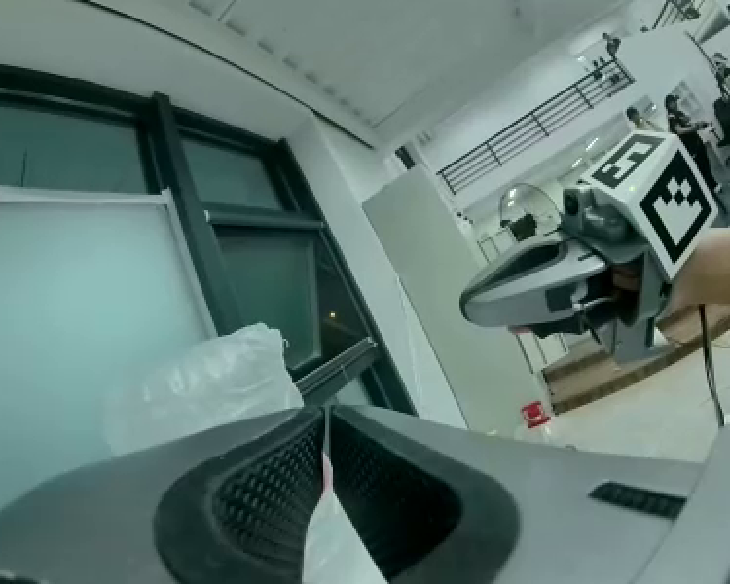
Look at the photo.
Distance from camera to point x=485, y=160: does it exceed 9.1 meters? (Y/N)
N.
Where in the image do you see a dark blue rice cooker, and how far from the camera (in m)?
I can't answer that: there isn't a dark blue rice cooker in the photo.
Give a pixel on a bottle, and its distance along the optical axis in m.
x=536, y=419, 1.2 meters
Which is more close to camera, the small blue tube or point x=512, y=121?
I can't see the small blue tube here.
